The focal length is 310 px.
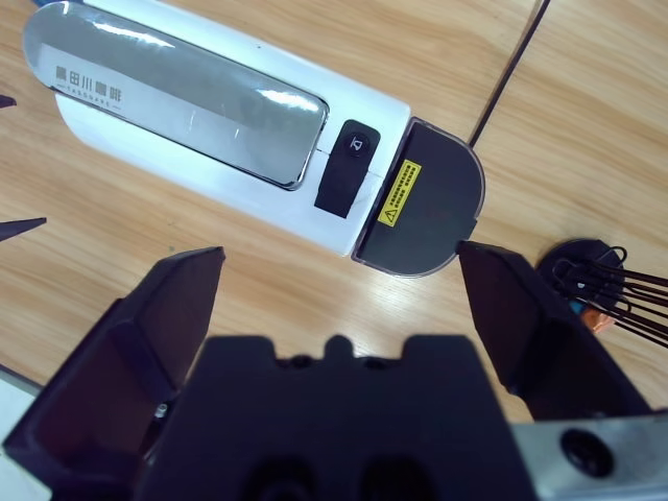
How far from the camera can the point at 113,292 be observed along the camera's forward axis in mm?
414

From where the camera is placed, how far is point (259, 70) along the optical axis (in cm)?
16.1

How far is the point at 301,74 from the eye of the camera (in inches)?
6.46

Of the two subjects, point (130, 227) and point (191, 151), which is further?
point (130, 227)

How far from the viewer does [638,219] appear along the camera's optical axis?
1.213 ft

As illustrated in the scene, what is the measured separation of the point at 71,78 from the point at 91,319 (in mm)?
374

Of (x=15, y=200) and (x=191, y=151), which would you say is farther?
(x=15, y=200)

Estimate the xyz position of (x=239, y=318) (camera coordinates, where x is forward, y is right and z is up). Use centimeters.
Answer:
(41.3, -13.6, -7.3)

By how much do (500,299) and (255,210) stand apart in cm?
14.2

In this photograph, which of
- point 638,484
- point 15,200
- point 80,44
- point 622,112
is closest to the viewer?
point 638,484

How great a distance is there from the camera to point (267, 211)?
0.181 m

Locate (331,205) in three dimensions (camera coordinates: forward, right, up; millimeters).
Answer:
(168, -6, 32)

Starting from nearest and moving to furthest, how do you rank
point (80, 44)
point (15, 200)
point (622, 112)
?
point (80, 44), point (622, 112), point (15, 200)

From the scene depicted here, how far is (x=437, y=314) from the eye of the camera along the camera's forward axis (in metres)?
0.401

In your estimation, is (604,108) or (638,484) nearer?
(638,484)

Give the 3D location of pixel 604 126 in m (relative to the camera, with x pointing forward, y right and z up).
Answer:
(0.353, 0.306, 0.160)

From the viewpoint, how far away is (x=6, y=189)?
397 mm

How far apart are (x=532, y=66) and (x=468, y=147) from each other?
24.2 cm

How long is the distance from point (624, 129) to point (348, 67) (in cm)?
33.1

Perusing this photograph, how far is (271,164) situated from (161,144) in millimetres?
64

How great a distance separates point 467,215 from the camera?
21.5 cm

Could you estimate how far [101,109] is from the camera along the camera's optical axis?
0.166m

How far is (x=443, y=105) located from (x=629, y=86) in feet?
0.711
